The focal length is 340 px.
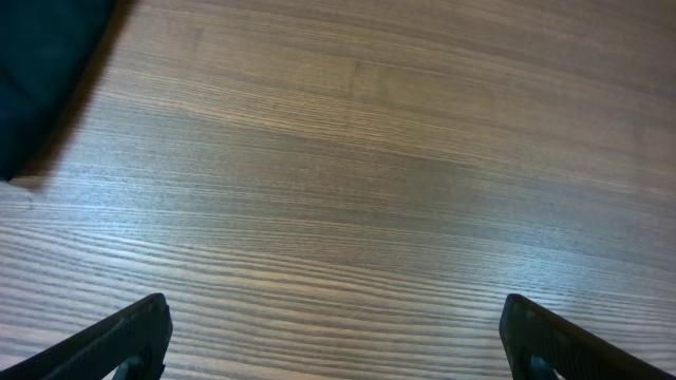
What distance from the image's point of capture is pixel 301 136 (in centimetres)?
33.9

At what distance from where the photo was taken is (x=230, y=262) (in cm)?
29.5

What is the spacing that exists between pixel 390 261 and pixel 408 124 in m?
0.147

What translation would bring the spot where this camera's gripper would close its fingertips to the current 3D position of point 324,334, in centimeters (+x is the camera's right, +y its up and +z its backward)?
(-1.1, -8.9, -19.9)

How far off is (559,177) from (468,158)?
114 mm

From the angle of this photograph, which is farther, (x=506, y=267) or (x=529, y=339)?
(x=506, y=267)

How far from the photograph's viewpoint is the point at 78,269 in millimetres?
270

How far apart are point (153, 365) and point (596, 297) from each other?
16.65 inches

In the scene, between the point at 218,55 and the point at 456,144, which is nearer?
the point at 218,55

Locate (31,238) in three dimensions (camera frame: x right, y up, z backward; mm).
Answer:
(-245, -38, -270)

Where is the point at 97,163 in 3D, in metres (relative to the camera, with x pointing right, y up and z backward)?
(-0.209, 0.024, -0.295)

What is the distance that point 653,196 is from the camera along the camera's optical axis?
1.343 ft

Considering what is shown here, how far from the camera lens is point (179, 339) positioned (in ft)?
0.891

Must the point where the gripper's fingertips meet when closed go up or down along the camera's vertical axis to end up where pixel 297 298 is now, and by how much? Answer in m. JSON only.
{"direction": "down", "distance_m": 0.060}

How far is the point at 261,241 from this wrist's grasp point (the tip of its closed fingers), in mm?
220

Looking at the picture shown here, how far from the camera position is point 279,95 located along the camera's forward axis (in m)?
0.346

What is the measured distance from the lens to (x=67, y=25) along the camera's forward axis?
0.291 metres

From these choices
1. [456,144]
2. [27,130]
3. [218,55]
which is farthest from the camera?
[456,144]

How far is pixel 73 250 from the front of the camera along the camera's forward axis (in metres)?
0.273

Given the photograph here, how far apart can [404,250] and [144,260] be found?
0.748 feet

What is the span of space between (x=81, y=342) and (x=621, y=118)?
1.853 feet

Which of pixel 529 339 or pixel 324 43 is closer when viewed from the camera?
pixel 529 339

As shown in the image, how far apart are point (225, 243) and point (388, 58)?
263 millimetres

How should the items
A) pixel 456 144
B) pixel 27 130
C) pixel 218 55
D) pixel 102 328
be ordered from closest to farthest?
pixel 102 328
pixel 27 130
pixel 218 55
pixel 456 144

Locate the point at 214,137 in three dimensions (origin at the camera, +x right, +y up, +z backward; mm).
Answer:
(-116, 50, -321)

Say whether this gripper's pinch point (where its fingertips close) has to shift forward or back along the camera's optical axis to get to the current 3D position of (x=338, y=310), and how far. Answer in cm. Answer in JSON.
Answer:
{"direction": "forward", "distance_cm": 20.6}

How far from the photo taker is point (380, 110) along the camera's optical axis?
1.198 ft
